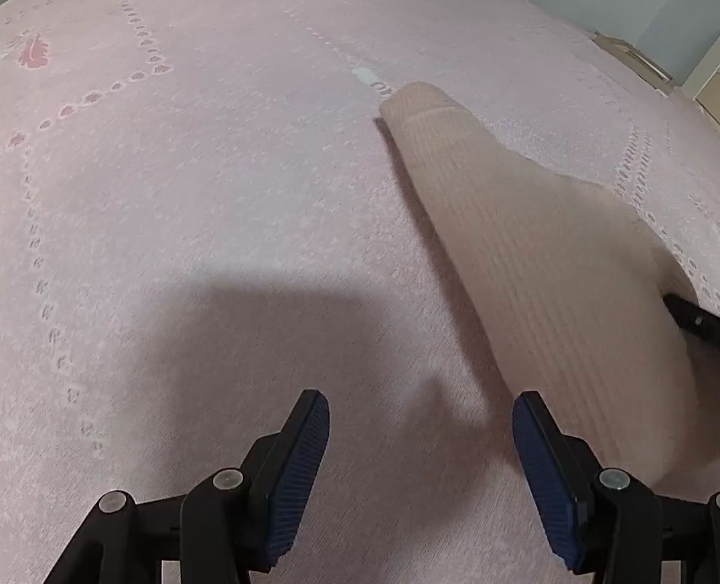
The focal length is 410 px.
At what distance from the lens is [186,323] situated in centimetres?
18.4

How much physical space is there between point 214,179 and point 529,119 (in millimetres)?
357

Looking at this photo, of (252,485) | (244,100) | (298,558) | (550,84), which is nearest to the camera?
(252,485)

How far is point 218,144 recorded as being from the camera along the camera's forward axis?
260 mm

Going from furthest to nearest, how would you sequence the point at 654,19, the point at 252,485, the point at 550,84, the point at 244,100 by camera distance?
1. the point at 654,19
2. the point at 550,84
3. the point at 244,100
4. the point at 252,485

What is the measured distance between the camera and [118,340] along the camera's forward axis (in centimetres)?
16.9

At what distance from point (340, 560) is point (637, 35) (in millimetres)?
2662

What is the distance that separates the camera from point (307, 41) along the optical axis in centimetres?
39.0

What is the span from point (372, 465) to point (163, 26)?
473mm

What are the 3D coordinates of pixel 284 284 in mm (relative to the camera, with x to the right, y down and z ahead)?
(-39, -4, 210)

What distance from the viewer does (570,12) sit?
1588 mm

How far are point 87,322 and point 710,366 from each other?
0.346 meters

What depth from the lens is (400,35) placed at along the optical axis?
18.48 inches

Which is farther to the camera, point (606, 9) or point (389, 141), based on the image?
point (606, 9)

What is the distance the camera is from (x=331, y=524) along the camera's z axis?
14.7 centimetres

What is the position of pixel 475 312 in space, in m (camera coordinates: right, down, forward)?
(0.065, 0.011, 0.228)

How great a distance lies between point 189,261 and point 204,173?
0.069m

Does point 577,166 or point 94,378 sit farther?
point 577,166

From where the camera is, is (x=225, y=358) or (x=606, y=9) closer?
(x=225, y=358)

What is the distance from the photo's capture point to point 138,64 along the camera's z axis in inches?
11.78

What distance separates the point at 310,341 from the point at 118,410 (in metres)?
0.097

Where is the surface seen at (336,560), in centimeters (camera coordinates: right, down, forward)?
(-1.3, 10.5, 13.8)

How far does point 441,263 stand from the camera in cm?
24.5
